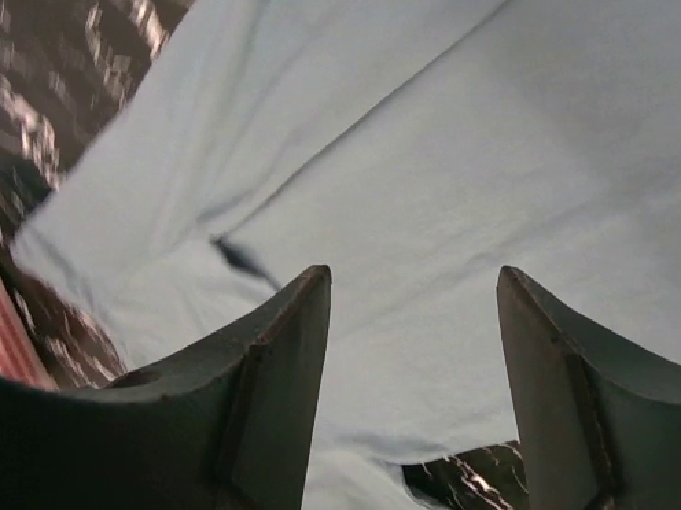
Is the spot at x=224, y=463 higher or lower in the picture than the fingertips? In the picture, the spot at x=224, y=463 appears lower than the fingertips.
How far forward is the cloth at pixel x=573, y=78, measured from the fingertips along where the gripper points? Something like 5.4 in.
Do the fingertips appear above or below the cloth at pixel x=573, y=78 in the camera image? The fingertips appear below the cloth at pixel x=573, y=78 in the camera image.
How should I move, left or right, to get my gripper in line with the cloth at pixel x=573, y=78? Right, as far as I can tell.
